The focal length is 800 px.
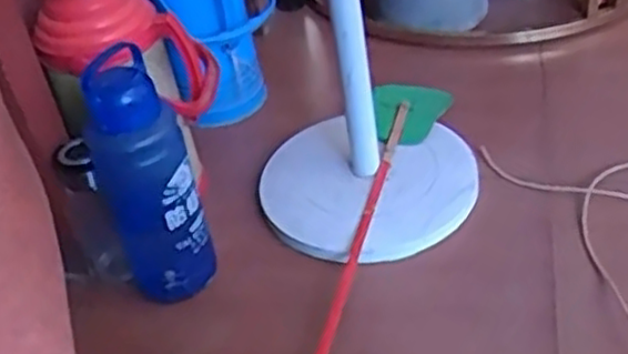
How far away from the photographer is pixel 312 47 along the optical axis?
147.6 centimetres

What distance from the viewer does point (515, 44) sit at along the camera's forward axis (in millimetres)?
1350

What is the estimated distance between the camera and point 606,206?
41.12 inches

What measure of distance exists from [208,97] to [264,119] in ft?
0.999

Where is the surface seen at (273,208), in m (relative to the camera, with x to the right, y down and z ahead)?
(-0.054, 0.042, 1.088)

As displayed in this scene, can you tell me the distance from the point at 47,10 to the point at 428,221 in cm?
53.1

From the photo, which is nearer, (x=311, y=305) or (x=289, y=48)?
(x=311, y=305)

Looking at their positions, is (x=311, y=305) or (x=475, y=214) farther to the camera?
(x=475, y=214)

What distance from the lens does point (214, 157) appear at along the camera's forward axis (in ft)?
4.020

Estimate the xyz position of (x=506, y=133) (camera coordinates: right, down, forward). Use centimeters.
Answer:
(28.9, -6.5, 118.6)

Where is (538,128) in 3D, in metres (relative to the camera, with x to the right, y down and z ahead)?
(0.335, -0.073, 1.178)

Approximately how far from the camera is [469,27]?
1.369m

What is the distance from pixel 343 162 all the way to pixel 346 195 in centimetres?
6.5

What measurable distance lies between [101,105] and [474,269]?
52.2 cm

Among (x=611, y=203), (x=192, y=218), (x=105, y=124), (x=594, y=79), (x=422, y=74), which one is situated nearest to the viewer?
(x=105, y=124)

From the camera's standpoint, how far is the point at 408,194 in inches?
41.74

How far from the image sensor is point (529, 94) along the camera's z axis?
1244 millimetres

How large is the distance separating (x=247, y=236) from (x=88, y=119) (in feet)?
1.074

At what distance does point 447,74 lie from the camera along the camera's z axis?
4.342 feet

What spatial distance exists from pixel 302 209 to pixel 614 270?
16.11 inches

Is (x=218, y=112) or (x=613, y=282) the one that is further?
(x=218, y=112)

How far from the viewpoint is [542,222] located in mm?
1045

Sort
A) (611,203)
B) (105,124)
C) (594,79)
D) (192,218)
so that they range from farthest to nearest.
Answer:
(594,79) → (611,203) → (192,218) → (105,124)
